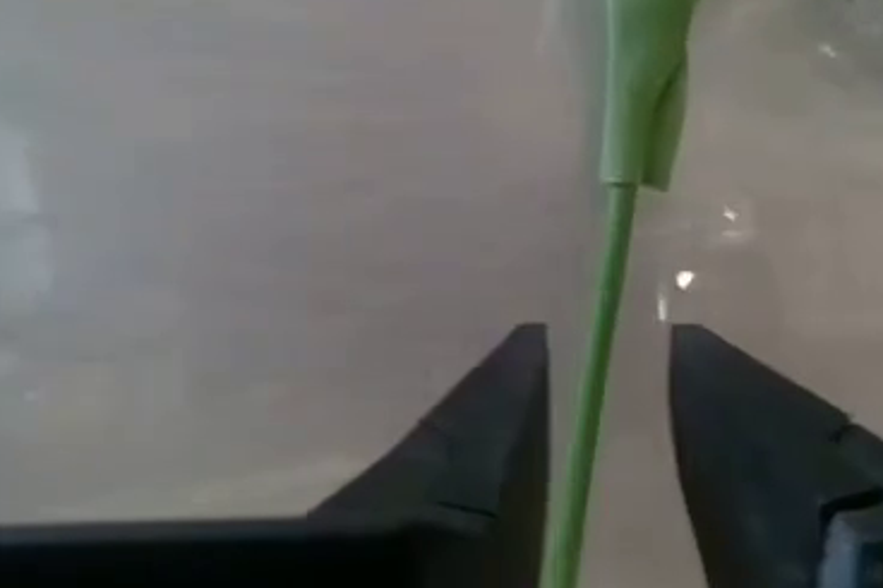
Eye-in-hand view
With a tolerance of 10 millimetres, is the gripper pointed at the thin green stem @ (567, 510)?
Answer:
no
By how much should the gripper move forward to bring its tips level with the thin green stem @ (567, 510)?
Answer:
The thin green stem @ (567, 510): 6 millimetres.
